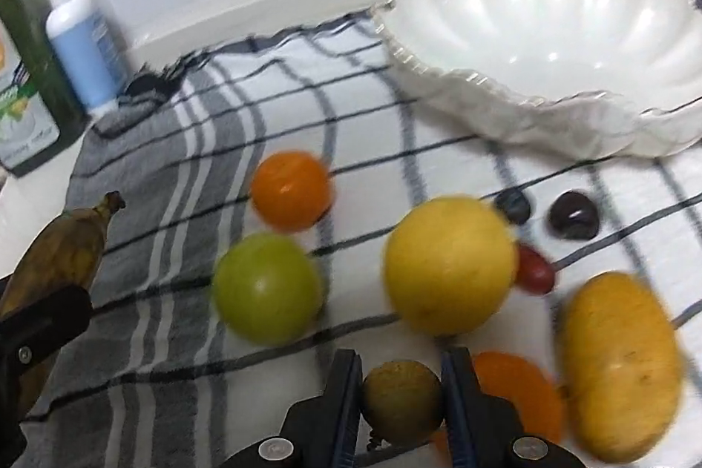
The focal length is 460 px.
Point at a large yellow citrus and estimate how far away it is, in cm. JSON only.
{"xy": [449, 271], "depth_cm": 16.6}
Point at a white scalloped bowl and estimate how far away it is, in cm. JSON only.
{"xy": [564, 58], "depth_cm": 34.7}
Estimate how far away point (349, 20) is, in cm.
44.1
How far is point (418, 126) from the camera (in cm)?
30.7
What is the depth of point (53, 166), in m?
0.363
